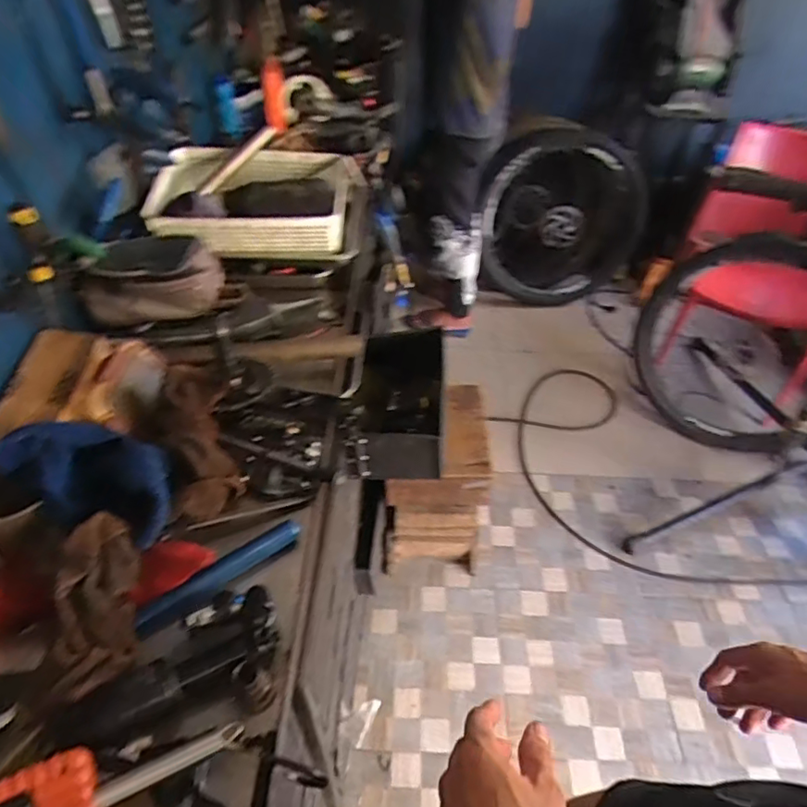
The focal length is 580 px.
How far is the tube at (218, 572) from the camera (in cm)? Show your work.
Endpoints: (136, 630), (300, 526)
Actual span: about 22.1 cm
Span in pixels = sqrt((300 - 136)^2 + (630 - 526)^2) = 194 px
Distance from the camera = focal length * actual span / span in pixels = 580 * 22.1 / 194 = 66.1 cm
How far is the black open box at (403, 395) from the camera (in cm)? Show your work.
Endpoints: (398, 331), (398, 480)
Actual span: about 29.5 cm
Span in pixels = 480 - 331 = 149 px
Distance from the camera = focal length * actual span / span in pixels = 580 * 29.5 / 149 = 114.8 cm
